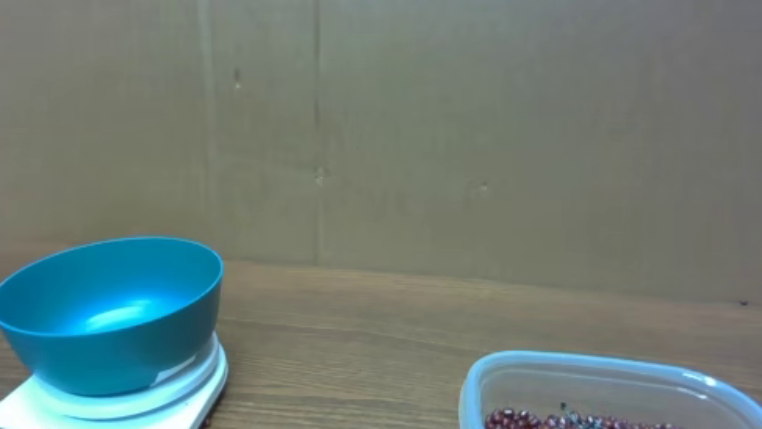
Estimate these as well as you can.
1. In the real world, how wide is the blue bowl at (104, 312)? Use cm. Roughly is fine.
14
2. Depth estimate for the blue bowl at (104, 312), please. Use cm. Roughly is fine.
45
